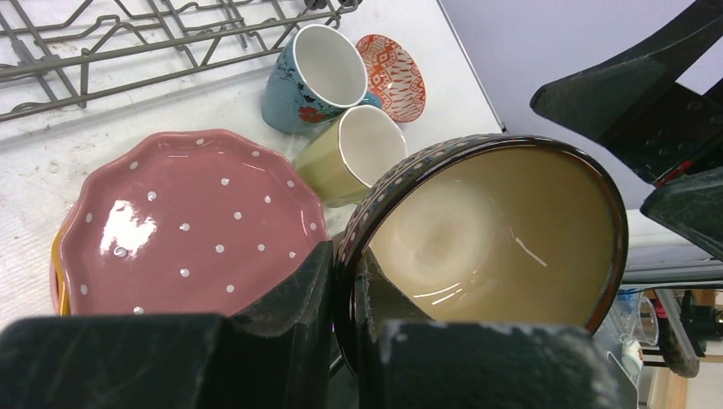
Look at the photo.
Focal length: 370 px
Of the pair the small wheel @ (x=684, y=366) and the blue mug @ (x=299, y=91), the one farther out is the small wheel.
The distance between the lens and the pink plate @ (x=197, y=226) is 29 cm.
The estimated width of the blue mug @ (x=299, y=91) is 10 cm.
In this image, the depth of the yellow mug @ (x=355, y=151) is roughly 36 cm.
